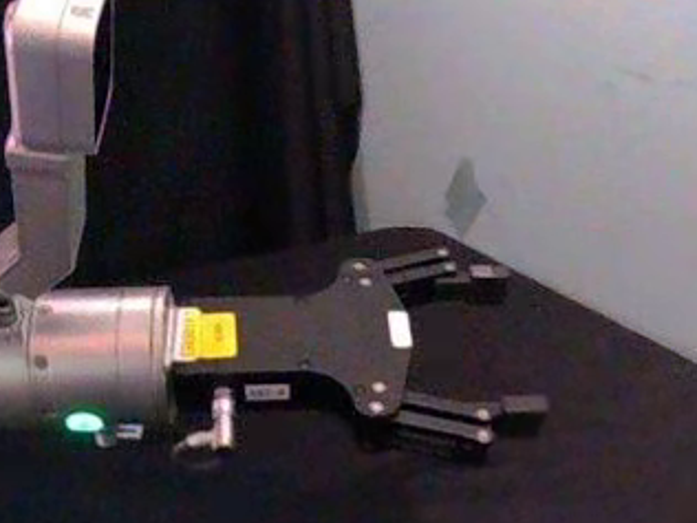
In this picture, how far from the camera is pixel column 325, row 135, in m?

0.975m

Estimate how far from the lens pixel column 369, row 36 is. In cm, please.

92.3cm

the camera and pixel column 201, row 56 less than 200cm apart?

yes

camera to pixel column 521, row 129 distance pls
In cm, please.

72.3cm

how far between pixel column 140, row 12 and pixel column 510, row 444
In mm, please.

620mm

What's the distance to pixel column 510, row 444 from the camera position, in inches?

20.0in

